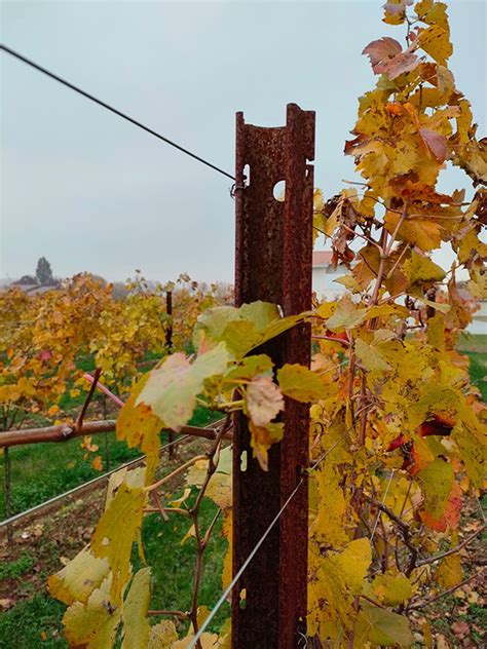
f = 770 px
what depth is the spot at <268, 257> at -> Approx. 0.602 meters
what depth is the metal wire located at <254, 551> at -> Approx. 0.552 meters
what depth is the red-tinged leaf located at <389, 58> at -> Approx. 0.874 meters
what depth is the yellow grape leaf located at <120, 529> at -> Approx. 0.524 meters
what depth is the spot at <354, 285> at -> Approx. 0.915 meters
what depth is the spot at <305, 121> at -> Approx. 0.609 meters
